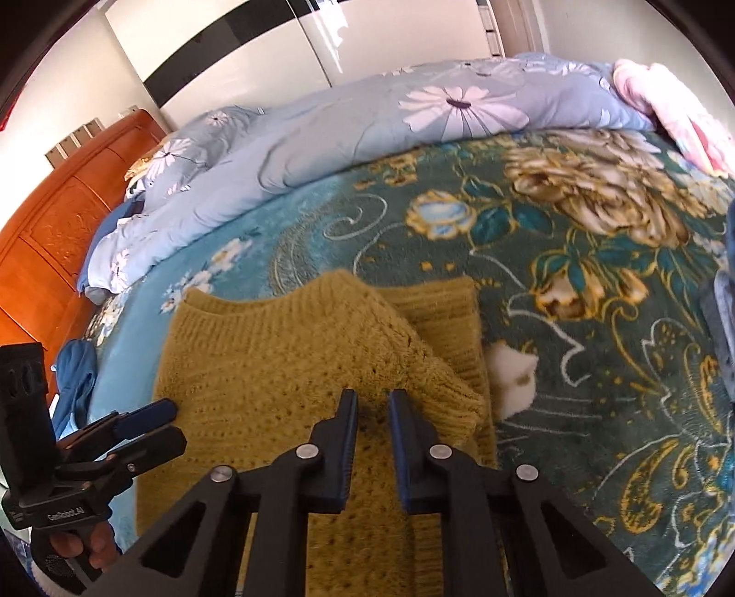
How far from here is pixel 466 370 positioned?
138 millimetres

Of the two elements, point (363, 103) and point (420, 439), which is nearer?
point (420, 439)

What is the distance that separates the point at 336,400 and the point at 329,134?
0.453 m

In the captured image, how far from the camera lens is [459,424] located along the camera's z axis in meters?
0.105

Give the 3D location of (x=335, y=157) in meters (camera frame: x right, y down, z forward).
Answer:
(-0.058, -0.257, 0.380)

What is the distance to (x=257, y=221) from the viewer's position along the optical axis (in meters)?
0.416

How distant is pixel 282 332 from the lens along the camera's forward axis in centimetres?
17.2

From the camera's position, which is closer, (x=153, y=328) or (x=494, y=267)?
(x=494, y=267)

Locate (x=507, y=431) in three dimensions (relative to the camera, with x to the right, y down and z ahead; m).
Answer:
(0.077, 0.061, 0.140)

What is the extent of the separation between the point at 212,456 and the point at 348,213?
290 mm

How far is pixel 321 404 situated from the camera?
0.442 feet

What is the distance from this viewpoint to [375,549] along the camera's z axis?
0.285 ft

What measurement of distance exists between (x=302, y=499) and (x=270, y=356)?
114mm

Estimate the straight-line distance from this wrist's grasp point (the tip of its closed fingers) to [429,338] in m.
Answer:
0.050

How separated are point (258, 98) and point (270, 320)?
5.725 feet

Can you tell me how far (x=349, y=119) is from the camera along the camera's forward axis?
1.342 feet

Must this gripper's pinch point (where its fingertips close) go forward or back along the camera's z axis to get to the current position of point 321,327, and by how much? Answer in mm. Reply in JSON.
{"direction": "forward", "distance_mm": 30}

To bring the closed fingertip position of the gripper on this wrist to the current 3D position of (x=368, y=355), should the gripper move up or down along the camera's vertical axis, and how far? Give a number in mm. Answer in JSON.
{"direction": "up", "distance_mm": 22}

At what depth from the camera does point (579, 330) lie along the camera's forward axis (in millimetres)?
153

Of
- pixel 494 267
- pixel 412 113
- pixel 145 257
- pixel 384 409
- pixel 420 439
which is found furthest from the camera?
pixel 145 257

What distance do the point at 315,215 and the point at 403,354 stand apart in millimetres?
285

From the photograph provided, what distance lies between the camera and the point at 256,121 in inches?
40.68

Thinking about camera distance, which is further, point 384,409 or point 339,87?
point 339,87

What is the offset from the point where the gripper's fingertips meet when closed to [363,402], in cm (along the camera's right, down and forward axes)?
(-0.5, -0.1, -0.3)

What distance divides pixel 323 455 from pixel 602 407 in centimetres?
15.8

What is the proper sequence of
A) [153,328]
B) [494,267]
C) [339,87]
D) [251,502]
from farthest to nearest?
1. [339,87]
2. [153,328]
3. [494,267]
4. [251,502]

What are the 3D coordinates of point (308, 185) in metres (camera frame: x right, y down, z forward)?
(-0.105, -0.227, 0.417)
